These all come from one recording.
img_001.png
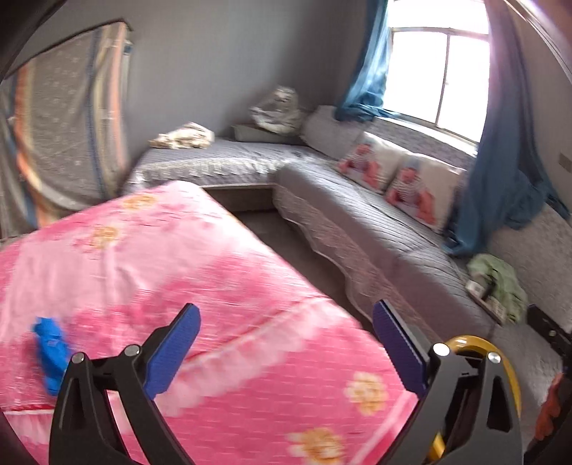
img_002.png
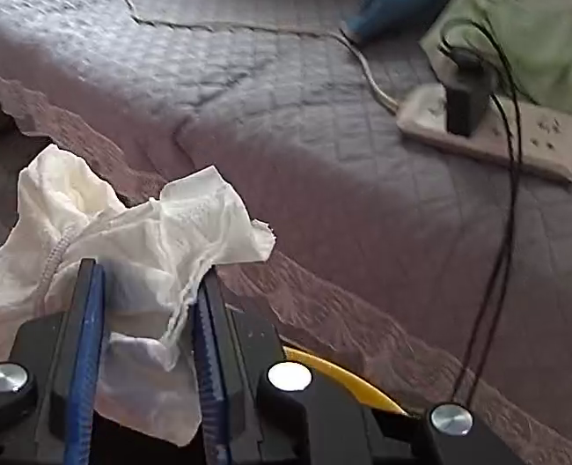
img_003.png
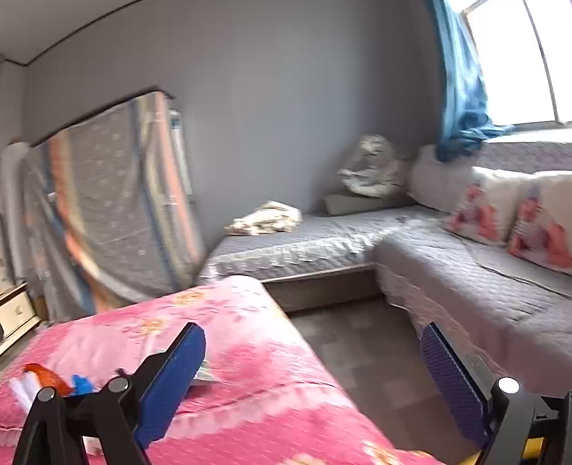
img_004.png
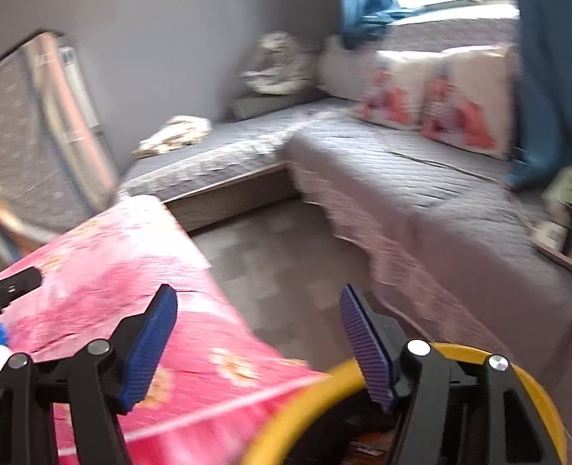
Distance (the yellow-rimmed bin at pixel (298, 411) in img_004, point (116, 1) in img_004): 269.2 centimeters.
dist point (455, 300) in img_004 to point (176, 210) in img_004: 138.1 centimeters.
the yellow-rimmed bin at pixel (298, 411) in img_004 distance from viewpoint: 23.2 centimeters.
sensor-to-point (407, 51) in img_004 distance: 111.9 centimeters.
